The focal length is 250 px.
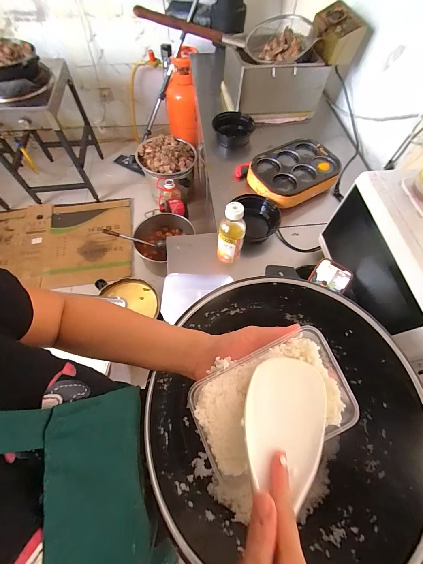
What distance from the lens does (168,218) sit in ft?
5.106

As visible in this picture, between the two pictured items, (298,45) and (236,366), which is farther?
(298,45)

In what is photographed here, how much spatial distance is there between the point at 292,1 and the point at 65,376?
239.1 cm

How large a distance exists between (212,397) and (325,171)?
81.5 centimetres

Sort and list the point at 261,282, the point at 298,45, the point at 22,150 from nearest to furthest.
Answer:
1. the point at 261,282
2. the point at 298,45
3. the point at 22,150

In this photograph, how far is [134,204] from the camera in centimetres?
199.6

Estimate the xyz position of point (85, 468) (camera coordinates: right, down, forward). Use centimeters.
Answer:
(-9.3, 13.8, 19.3)

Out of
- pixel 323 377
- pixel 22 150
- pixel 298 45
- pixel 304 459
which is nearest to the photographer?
pixel 304 459

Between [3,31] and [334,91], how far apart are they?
2.133 metres

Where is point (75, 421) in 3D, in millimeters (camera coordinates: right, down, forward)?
(-103, 106, 196)

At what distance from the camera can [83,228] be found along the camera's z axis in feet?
5.932

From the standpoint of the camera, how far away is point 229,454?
0.263 metres

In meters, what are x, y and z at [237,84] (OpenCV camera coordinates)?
(0.121, -0.911, 1.109)

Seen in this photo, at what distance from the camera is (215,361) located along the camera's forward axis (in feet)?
0.958

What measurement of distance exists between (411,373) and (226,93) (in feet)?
4.233

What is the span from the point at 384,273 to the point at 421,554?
1.389ft

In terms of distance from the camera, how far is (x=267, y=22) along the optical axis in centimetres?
93.9

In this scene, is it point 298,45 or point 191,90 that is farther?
point 191,90

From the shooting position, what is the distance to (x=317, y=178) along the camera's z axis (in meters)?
0.783

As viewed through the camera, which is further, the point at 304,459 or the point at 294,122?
the point at 294,122

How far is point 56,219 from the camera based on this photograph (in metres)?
1.853

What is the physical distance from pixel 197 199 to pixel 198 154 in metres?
0.304

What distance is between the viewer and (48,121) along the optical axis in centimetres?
139.1
